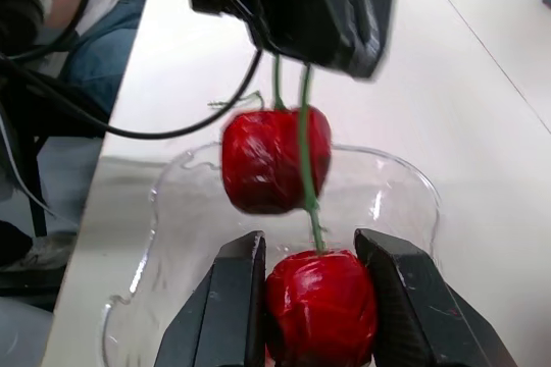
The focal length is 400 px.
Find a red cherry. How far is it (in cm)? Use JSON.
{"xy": [321, 324], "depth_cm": 7.0}
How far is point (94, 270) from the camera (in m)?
0.279
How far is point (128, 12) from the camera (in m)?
0.874
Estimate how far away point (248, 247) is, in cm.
8.7
